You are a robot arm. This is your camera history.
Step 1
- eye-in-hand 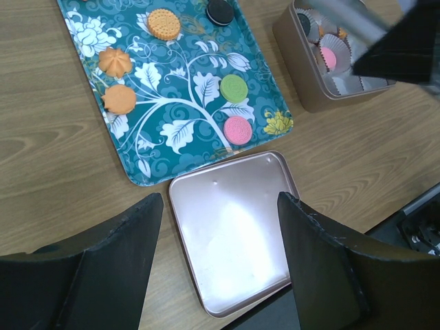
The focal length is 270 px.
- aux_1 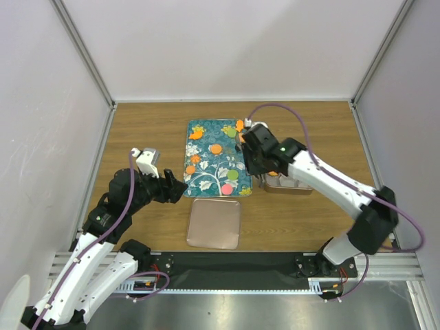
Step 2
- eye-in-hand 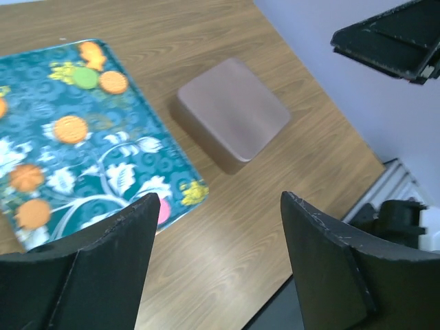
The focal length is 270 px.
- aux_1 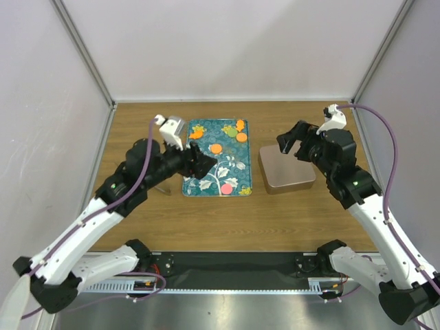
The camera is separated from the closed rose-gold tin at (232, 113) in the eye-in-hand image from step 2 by 497 mm.
